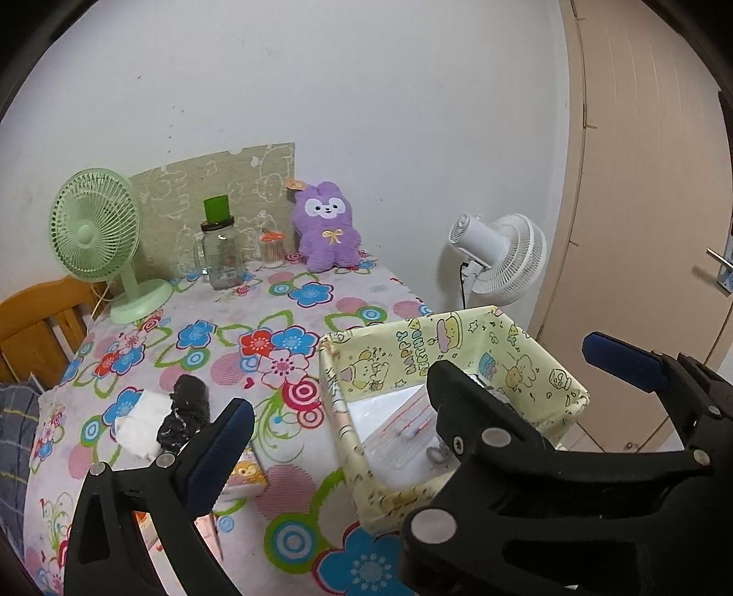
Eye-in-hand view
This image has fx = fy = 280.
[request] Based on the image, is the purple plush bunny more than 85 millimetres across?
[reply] Yes.
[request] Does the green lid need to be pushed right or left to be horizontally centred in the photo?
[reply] right
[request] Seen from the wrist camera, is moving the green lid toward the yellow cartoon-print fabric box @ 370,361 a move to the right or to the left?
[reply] right
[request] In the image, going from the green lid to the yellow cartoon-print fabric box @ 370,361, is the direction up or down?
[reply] down
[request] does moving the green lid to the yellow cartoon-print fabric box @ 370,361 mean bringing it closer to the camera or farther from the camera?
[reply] closer
